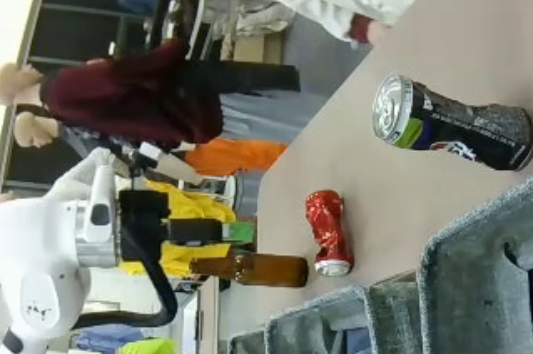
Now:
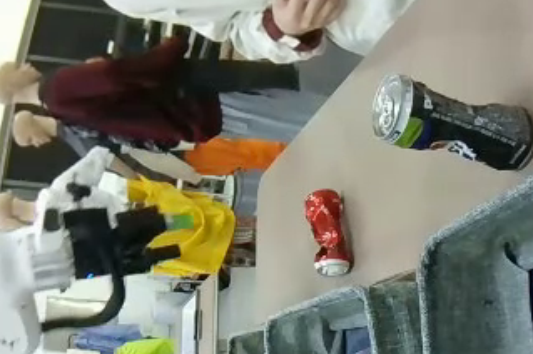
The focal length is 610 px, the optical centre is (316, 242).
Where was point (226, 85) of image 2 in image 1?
[227, 86]
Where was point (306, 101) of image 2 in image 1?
[307, 102]
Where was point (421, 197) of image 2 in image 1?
[422, 198]
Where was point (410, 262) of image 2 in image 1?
[410, 263]
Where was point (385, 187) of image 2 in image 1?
[385, 188]
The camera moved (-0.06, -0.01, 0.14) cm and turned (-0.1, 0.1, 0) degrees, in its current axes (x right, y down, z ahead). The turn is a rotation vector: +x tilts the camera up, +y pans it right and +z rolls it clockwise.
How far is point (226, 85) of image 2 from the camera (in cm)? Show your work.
In image 1: (227, 86)
Lens distortion: small
Without the rotation = (227, 86) rotated by (0.1, -0.1, 0) degrees = (226, 85)
Parallax in x = 226 - 226 = 0 px, too small to triangulate
Depth ≈ 222.9 cm
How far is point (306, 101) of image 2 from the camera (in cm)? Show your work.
In image 1: (307, 102)
Lens distortion: small
Without the rotation = (307, 102) rotated by (0.1, -0.1, 0) degrees = (306, 101)
Parallax in x = 306 - 306 = 0 px, too small to triangulate
Depth ≈ 244.6 cm
